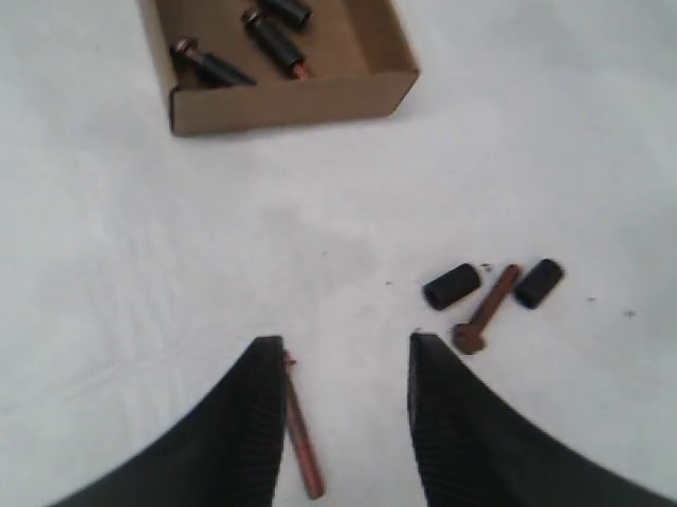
I need the actual distance from the sleeves @ (x=451, y=286) to the lone bolt @ (x=303, y=439), not the on-screen one. Use millimeters. Return JSON.
=> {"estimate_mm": 124}
Hey, how wide's the sleeves, in millimeters? Return JSON.
=> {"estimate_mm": 18}
Could you check which is nearer to the camera, the sleeves or the lone bolt? Return JSON.
=> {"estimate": "lone bolt"}
What is the true length of the sleeves, not its size in pixels, in millimeters? Return JSON.
=> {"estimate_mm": 38}
